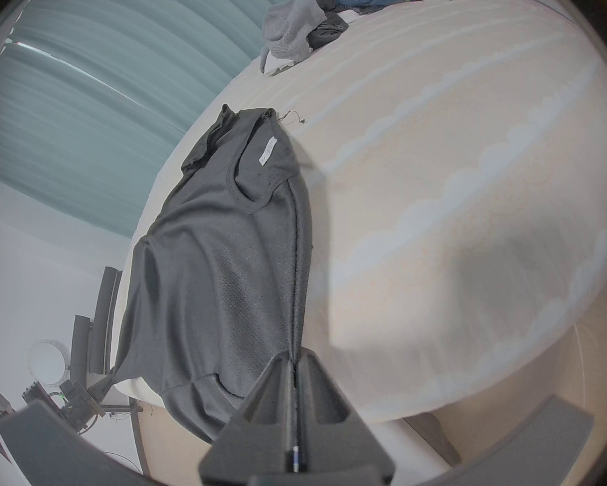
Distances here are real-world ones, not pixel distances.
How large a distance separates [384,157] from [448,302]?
0.291 ft

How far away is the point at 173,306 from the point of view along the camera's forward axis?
0.165 m

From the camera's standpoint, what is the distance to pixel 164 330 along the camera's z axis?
0.486 feet

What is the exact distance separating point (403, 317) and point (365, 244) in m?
0.040

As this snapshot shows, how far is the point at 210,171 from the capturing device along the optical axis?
0.260 meters

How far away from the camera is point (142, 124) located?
1014mm

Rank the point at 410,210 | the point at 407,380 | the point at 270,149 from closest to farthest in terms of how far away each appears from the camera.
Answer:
the point at 407,380
the point at 410,210
the point at 270,149

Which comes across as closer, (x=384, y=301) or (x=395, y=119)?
(x=384, y=301)

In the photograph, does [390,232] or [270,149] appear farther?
[270,149]

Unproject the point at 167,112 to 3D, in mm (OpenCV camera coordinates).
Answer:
(-1016, -1033, 1044)

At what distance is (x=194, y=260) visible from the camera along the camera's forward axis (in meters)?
0.178

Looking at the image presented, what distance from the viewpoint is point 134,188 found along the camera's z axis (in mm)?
1391

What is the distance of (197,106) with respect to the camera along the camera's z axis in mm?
1110

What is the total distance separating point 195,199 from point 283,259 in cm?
18.6

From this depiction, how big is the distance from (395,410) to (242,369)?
8.7 centimetres

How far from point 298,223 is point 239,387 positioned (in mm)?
111

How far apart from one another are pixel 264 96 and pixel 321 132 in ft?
0.765

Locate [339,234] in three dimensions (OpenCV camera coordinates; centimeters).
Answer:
(2.0, -0.5, 10.6)

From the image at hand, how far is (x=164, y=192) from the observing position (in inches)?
22.10

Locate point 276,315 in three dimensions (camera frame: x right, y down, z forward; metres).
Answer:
(-0.016, 0.042, 0.102)

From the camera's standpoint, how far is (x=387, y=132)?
4.42 inches

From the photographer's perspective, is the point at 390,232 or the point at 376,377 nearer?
the point at 376,377

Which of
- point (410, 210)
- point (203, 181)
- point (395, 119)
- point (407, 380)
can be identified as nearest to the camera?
point (407, 380)
